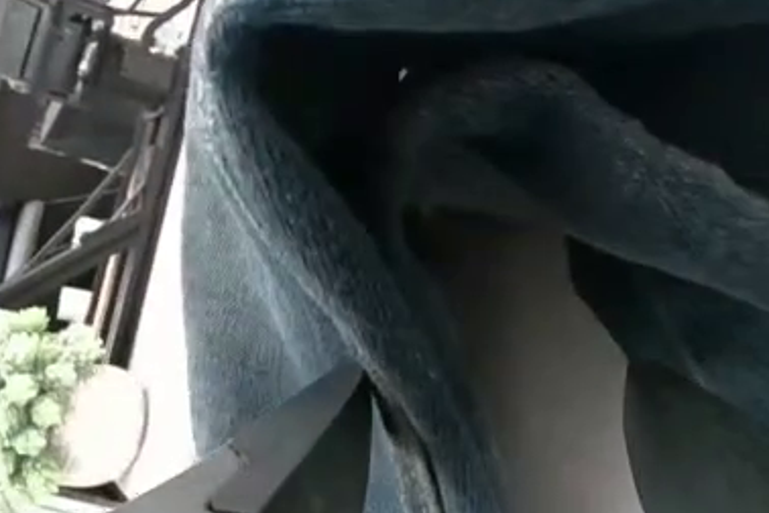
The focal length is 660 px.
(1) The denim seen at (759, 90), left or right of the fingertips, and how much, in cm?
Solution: Probably 6.8 centimetres right.
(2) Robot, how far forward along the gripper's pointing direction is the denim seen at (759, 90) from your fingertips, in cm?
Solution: 7.0 centimetres from the fingertips.
